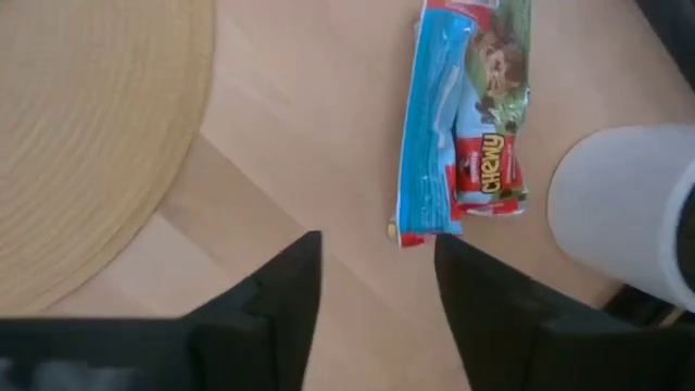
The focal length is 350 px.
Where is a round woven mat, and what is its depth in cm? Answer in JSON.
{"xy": [88, 141], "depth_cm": 17.8}
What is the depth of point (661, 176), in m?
0.163
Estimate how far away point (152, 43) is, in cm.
17.6
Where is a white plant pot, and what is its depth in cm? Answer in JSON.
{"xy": [629, 212], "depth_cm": 17.4}
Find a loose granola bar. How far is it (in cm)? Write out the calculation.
Position in the image: (462, 114)
Opposite edges: (460, 107), (526, 108)
Apparent span = sqrt((526 - 460)^2 + (108 - 107)^2) = 66 px
Real span ≈ 3.6 cm
Distance from the camera = focal length * real span / apparent span = 350 * 3.6 / 66 = 19.1 cm
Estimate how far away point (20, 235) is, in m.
0.180
